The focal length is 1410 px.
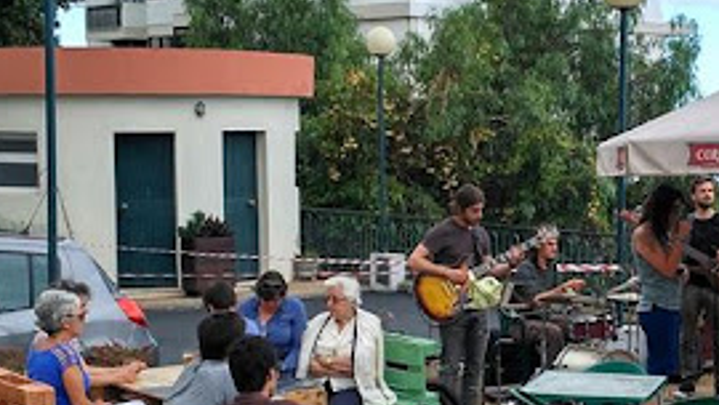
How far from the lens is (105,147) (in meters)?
21.6

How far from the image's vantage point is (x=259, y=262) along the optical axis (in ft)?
74.7

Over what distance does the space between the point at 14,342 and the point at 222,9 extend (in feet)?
81.4

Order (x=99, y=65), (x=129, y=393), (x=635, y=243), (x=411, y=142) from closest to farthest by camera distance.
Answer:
(x=129, y=393) → (x=635, y=243) → (x=99, y=65) → (x=411, y=142)

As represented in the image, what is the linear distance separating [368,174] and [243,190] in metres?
3.92

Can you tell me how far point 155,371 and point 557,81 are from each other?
68.6 ft

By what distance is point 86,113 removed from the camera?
21.5 metres

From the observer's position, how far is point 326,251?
24.7m

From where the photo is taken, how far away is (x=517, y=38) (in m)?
29.8

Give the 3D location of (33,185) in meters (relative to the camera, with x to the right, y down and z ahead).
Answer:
(-4.93, -0.24, 22.19)

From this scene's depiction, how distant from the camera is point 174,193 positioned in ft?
72.5

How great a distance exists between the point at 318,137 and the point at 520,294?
50.1 feet

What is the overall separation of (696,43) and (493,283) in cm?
2241

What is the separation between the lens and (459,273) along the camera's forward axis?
378 inches

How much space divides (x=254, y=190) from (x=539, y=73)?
8079mm

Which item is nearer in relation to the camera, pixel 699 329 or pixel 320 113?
pixel 699 329

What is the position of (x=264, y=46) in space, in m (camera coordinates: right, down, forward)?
(-2.12, -3.53, 32.84)

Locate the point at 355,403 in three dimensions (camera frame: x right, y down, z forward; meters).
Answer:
(-0.02, 1.25, 8.75)

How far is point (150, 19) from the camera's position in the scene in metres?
50.3

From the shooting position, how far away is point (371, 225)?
79.9 feet

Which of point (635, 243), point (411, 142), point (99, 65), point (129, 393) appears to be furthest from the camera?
point (411, 142)

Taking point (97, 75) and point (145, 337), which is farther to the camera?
point (97, 75)
